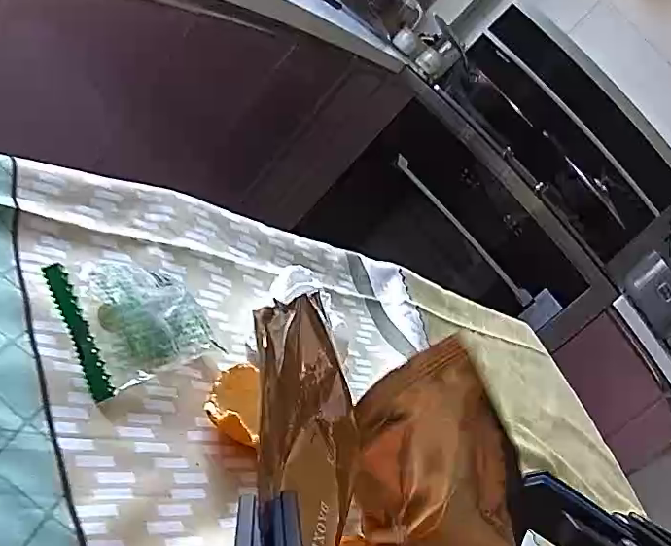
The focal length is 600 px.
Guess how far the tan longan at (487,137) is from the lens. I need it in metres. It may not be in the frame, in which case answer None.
None
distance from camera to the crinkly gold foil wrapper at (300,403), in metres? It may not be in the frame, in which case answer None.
The crinkly gold foil wrapper at (300,403) has a depth from the camera of 0.14m.
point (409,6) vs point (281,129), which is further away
Looking at point (409,6) and point (281,129), the one further back is point (409,6).
